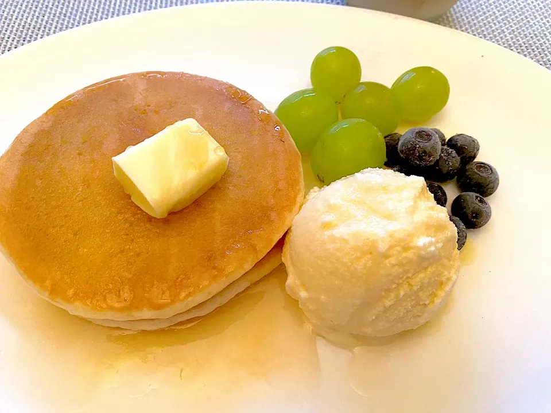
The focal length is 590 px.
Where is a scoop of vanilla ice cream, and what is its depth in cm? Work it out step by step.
Location: (371, 254)
Edges: (291, 296), (446, 217)
Apparent size = sqrt((446 - 291)^2 + (296 - 217)^2) = 174 px
Real size: about 5.3 cm
Distance = focal length * real size / apparent size = 590 * 5.3 / 174 = 18.0 cm
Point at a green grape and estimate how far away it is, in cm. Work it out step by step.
Location: (347, 150)
Edges: (311, 166), (381, 135)
Apparent size = sqrt((381 - 311)^2 + (166 - 135)^2) = 77 px
Real size: about 2.7 cm
Distance = focal length * real size / apparent size = 590 * 2.7 / 77 = 20.7 cm
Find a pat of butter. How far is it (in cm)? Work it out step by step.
Location: (171, 168)
Edges: (124, 187), (220, 146)
Apparent size = sqrt((220 - 124)^2 + (187 - 146)^2) = 104 px
Real size: about 3.2 cm
Distance = focal length * real size / apparent size = 590 * 3.2 / 104 = 18.2 cm
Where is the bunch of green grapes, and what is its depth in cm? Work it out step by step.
Location: (356, 112)
Edges: (290, 133), (447, 81)
Apparent size = sqrt((447 - 290)^2 + (133 - 81)^2) = 165 px
Real size: about 6.1 cm
Distance = focal length * real size / apparent size = 590 * 6.1 / 165 = 21.8 cm
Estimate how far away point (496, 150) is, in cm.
22.8
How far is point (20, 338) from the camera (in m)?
0.183
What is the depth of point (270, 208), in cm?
18.8
